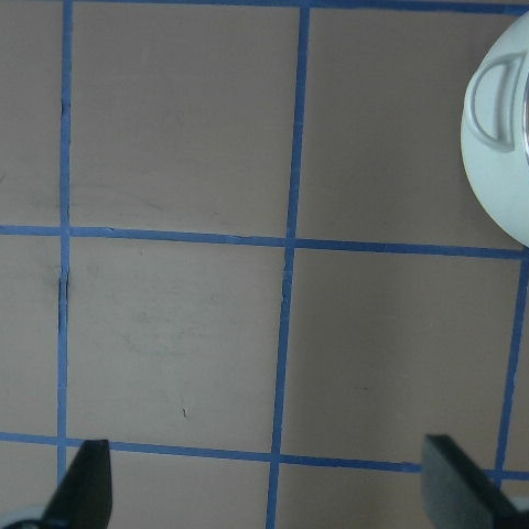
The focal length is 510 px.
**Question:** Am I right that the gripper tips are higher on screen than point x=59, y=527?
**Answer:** Yes

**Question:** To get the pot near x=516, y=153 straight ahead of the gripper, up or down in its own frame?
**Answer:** Up

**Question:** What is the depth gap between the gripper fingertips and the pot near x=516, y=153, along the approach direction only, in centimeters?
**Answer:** 25.0 cm

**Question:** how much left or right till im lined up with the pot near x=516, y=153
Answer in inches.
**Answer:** Right by 8.6 in

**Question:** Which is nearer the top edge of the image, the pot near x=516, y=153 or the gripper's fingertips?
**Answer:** The pot near x=516, y=153

